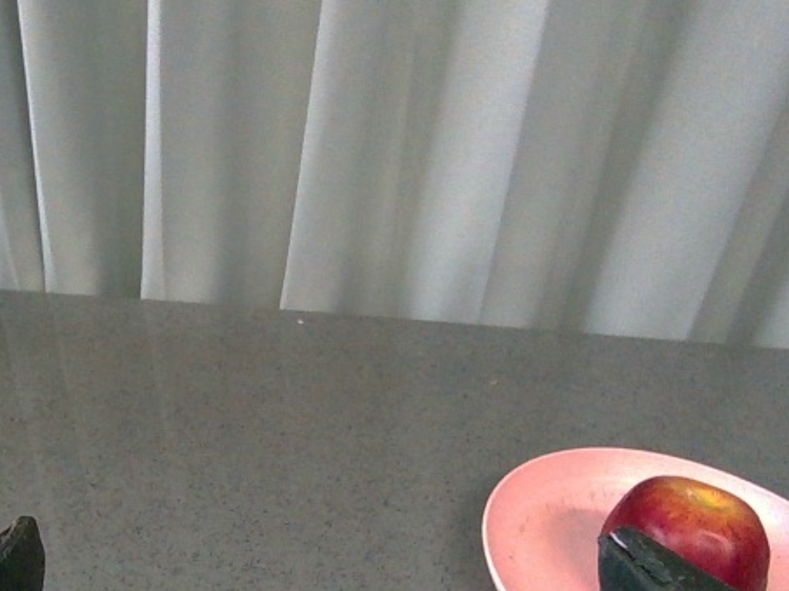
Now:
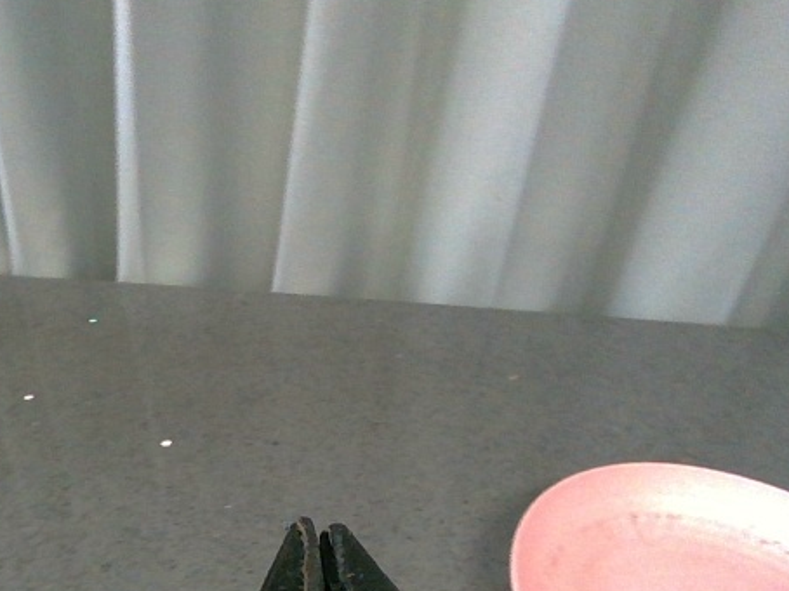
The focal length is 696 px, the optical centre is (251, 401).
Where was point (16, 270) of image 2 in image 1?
[50, 288]
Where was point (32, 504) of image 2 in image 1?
[72, 480]
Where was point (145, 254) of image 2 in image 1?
[166, 275]
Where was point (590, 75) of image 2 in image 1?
[558, 120]
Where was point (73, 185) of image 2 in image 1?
[104, 212]
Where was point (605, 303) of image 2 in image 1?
[578, 321]
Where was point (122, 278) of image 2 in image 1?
[145, 296]
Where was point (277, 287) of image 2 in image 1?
[284, 305]
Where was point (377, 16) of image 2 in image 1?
[374, 68]
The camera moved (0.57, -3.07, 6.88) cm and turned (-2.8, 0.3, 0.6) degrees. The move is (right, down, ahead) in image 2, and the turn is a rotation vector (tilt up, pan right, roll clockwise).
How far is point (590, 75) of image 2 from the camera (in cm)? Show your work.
In image 1: (558, 120)
Lens distortion: small
Corrected for the turn = (558, 120) rotated by (2.8, -0.3, -0.6) degrees = (557, 77)
Disparity in x = 557 - 590 = -33 px
Pixels from centre = 557 - 251 = 306 px
Depth = (focal length * move right - pixels from centre * move ahead) / disparity = (696 * 0.57 - 306 * 6.88) / (-33) = (396.72 - 2105.28) / (-33) = -1708.56 / (-33) = 51.8 cm
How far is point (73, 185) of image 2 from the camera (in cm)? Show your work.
In image 1: (104, 212)
Lens distortion: small
Corrected for the turn = (104, 212) rotated by (2.8, -0.3, -0.6) degrees = (96, 176)
Disparity in x = 96 - 73 = 23 px
Pixels from centre = 96 - 251 = -155 px
Depth = (focal length * move right - pixels from centre * move ahead) / disparity = (696 * 0.57 - (-155) * 6.88) / 23 = (396.72 - (-1066.4)) / 23 = 1463.12 / 23 = 63.6 cm
